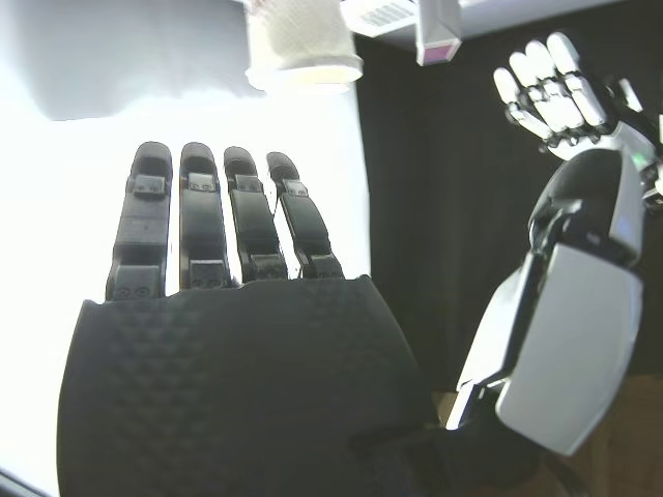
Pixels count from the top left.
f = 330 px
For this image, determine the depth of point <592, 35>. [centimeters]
61.1 cm

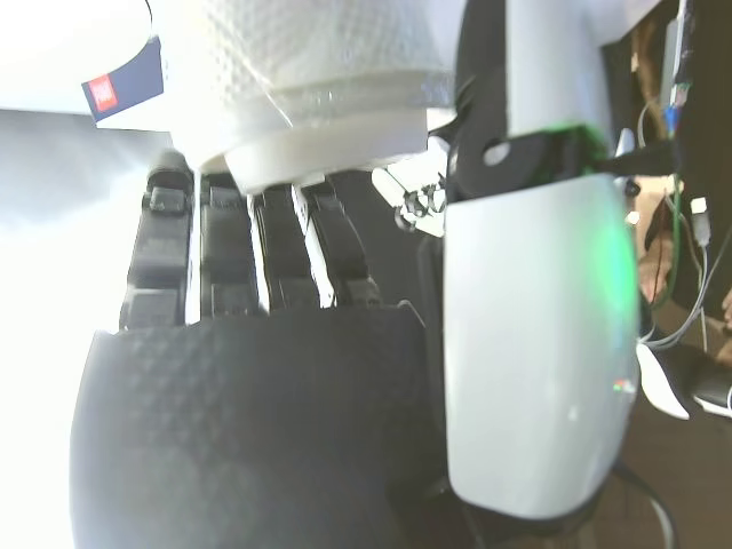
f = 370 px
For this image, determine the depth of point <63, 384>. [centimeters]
39.7 cm

